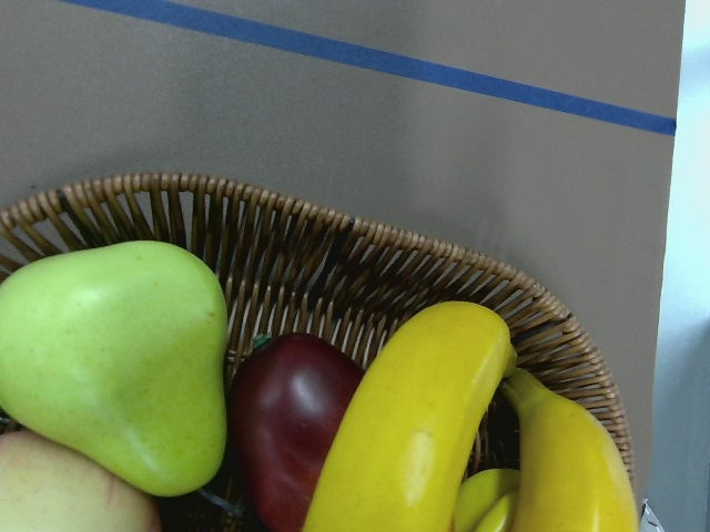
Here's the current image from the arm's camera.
Prompt: In the actual world, the spot at (572, 146) is how far from the spot at (109, 118)?
Response: 0.231 m

Prompt: Is the spot at (572, 146) more in the foreground than the spot at (109, 118)? Return a boolean.
Response: False

Prompt: How far away does the spot at (500, 126) sit from the point where this was shot?
Response: 0.266 m

